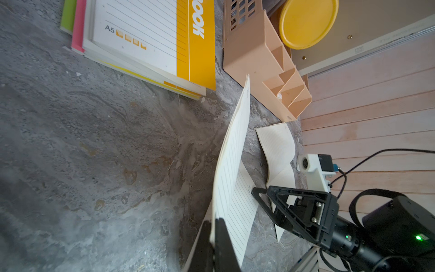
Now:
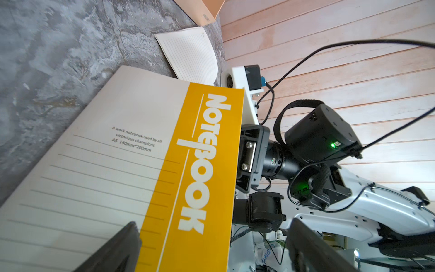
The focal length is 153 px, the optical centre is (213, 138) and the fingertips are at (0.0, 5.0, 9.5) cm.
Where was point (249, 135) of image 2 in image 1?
[319, 197]
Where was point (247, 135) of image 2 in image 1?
[317, 197]
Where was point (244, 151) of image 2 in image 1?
[314, 208]
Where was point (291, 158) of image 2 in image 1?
[372, 246]
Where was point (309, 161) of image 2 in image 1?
[393, 251]
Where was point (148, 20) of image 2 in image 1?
[253, 121]
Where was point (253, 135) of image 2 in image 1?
[322, 198]
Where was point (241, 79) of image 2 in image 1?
[315, 163]
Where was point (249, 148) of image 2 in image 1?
[318, 207]
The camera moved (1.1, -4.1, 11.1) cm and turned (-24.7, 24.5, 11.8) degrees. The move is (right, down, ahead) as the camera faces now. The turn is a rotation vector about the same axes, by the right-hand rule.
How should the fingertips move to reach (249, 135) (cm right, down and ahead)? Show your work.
Match in image 1: (319, 197)
Lens distortion: small, but non-square pixels can throw off triangulation
Depth ≈ 15.6 cm
Right of the camera = (x - centre x) × depth / focal length = (249 - 213) × 15.6 / 153 = 3.7 cm
Down from the camera = (y - centre y) × depth / focal length = (135 - 138) × 15.6 / 153 = -0.3 cm
From the fingertips = (right, down, depth) - fingertips = (3.7, -0.3, 15.6) - (0.0, 5.0, 9.5) = (3.7, -5.3, 6.1) cm
If I closed now, would that point be between the fingertips? no
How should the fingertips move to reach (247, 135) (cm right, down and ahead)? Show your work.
Match in image 1: (317, 197)
Lens distortion: small, but non-square pixels can throw off triangulation
Depth ≈ 15.6 cm
Right of the camera = (x - centre x) × depth / focal length = (247 - 213) × 15.6 / 153 = 3.5 cm
Down from the camera = (y - centre y) × depth / focal length = (135 - 138) × 15.6 / 153 = -0.3 cm
From the fingertips = (right, down, depth) - fingertips = (3.5, -0.3, 15.6) - (0.0, 5.0, 9.5) = (3.5, -5.3, 6.1) cm
If I closed now, would that point be between the fingertips? no
